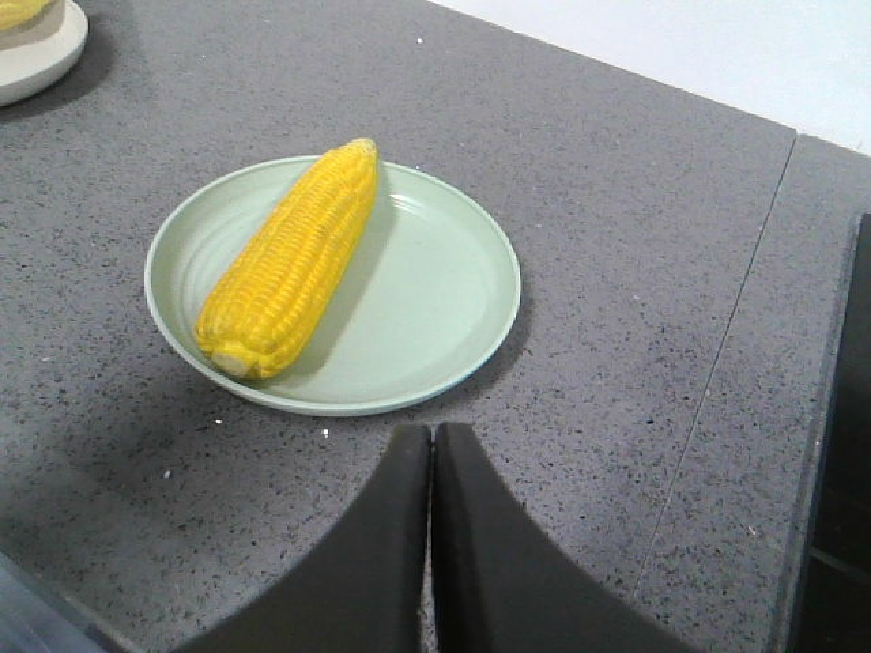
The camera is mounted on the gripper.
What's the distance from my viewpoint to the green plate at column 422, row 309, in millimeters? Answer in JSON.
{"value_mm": 368}
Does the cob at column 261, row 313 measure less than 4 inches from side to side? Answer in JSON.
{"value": true}
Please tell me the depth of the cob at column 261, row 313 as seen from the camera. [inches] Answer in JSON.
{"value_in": 12.0}
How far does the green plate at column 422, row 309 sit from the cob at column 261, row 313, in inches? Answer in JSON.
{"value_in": 3.8}
